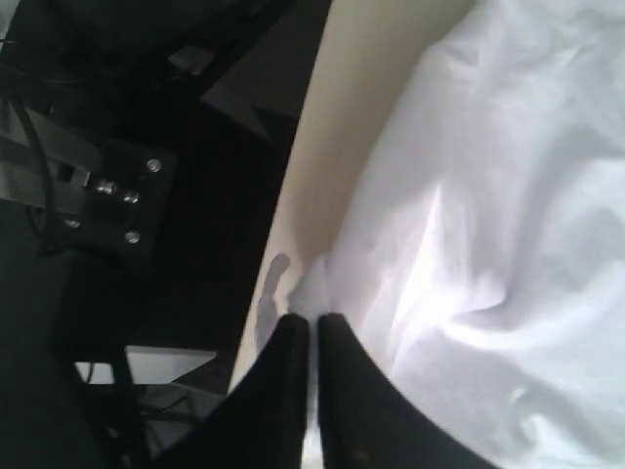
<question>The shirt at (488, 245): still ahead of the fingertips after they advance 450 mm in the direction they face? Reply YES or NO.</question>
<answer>NO.</answer>
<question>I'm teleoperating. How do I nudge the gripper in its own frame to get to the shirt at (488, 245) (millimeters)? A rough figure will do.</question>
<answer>Right 118 mm, down 56 mm, forward 184 mm.</answer>
